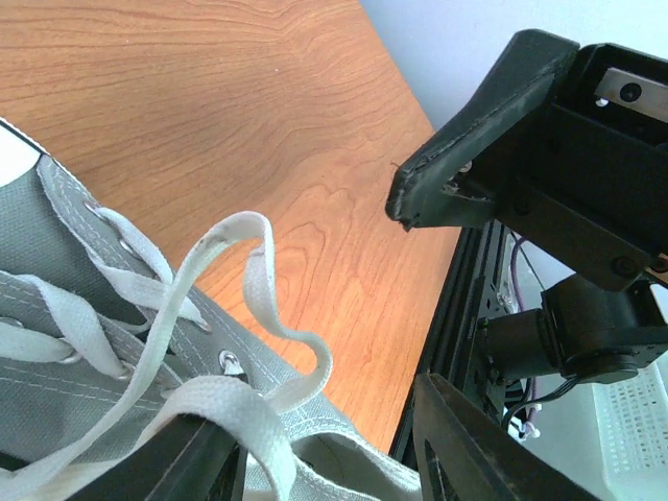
The distance from the camera to the spot at pixel <529, 25> is 20.9 inches.
The distance between the lens and the spot at pixel <469, 143> is 4.2 inches.
The camera sees the spot at pixel <74, 267> at a depth of 4.7 inches.
Of the spot at pixel <462, 205> and the spot at pixel <533, 435>, the lower depth value goes to the spot at pixel <462, 205>.
The Euclidean distance from the spot at pixel <533, 435> to the spot at pixel <74, 267> measures 18.8 inches.
